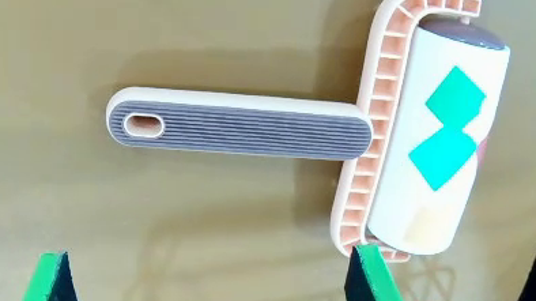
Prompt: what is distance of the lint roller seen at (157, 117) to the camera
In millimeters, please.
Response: That's 208 mm.

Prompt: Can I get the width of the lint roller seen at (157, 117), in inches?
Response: Best guess: 1.0 in.

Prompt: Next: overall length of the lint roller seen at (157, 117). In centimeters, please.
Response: My estimate is 11.8 cm.

